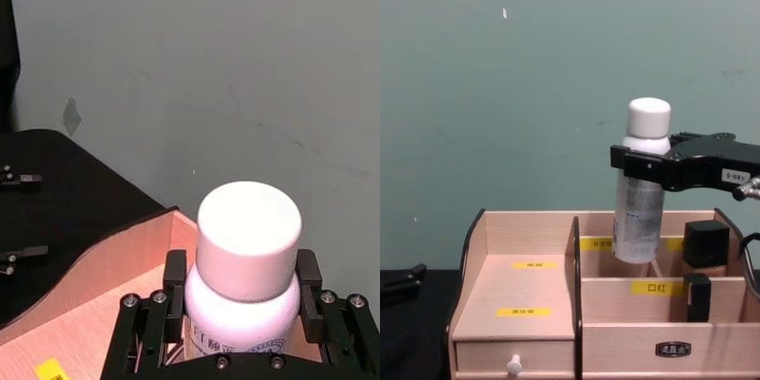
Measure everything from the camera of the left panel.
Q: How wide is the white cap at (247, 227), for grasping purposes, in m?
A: 0.031 m
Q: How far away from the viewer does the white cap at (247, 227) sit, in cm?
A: 13.4 cm
